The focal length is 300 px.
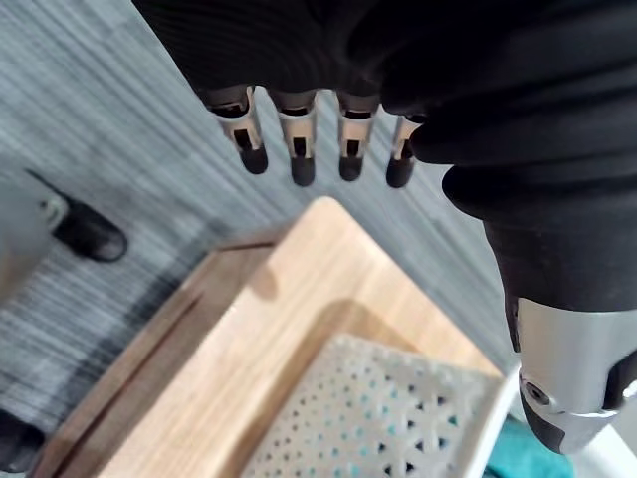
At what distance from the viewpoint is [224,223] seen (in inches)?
23.72

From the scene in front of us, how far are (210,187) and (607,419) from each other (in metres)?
0.615

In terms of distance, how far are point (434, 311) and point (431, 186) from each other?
0.737 metres

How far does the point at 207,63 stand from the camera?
0.254ft

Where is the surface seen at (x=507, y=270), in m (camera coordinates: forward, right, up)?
(0.070, 0.042, -0.005)

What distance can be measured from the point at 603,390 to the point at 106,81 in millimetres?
710

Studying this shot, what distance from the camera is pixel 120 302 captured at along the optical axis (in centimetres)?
51.1

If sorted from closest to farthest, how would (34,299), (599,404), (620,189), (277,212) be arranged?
(620,189) < (599,404) < (34,299) < (277,212)

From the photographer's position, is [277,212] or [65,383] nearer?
[65,383]

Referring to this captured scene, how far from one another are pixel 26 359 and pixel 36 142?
1.093 ft

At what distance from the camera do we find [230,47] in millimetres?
70

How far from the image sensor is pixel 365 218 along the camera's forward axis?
0.787 metres

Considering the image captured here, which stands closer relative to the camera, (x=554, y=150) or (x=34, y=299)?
(x=554, y=150)

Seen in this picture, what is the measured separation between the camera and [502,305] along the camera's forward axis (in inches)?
45.61

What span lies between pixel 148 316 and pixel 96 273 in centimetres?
10.9

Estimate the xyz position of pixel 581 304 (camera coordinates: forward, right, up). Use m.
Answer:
(0.060, 0.051, -0.011)

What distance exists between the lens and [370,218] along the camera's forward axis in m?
0.795

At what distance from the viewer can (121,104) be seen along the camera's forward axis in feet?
1.713

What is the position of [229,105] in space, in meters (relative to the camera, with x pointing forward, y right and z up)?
(0.104, -0.034, 0.050)

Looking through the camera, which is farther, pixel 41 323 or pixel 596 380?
pixel 41 323

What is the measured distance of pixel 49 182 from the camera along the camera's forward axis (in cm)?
46.5

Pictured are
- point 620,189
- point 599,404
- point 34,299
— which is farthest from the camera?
point 34,299

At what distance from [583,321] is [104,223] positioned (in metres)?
0.608
